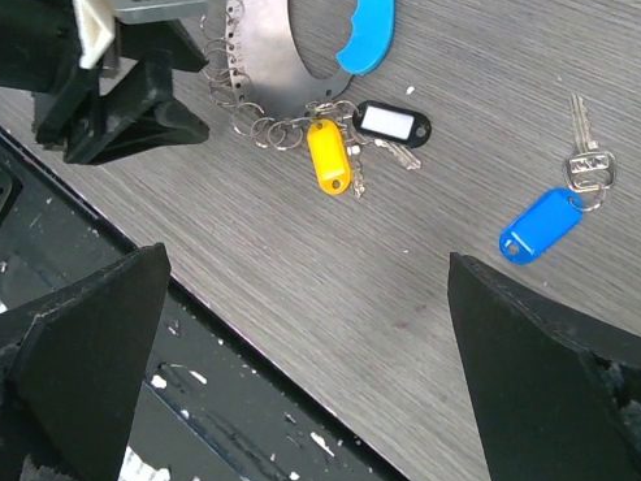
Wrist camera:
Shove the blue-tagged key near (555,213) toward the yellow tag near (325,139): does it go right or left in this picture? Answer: left
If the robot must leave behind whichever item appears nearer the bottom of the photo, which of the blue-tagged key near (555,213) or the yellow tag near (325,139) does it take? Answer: the yellow tag
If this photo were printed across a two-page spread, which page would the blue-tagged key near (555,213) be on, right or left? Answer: right
